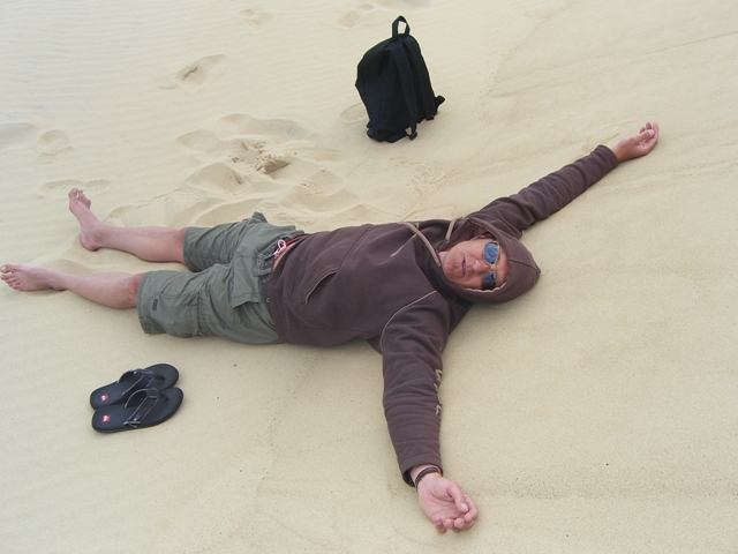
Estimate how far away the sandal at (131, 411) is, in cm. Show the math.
Edge pixels: (92, 415), (182, 401)
Real size ≈ 26.4 cm
Size in the image = √((182 − 92)² + (415 − 401)²) = 91 px
Focal length ≈ 810 px
Distance from the camera = focal length × real size ÷ size in the image = 810 × 26.4 ÷ 91 = 235.0 cm
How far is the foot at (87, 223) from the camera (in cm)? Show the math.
Edge pixels: (75, 188), (96, 250)
Real size ≈ 24.7 cm
Size in the image = √((96 − 75)² + (250 − 188)²) = 65 px
Distance from the camera = focal length × real size ÷ size in the image = 810 × 24.7 ÷ 65 = 307.8 cm
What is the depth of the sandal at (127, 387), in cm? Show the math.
Edge pixels: (89, 397), (178, 370)
Real size ≈ 27.8 cm
Size in the image = √((178 − 89)² + (397 − 370)²) = 93 px
Distance from the camera = focal length × real size ÷ size in the image = 810 × 27.8 ÷ 93 = 242.1 cm
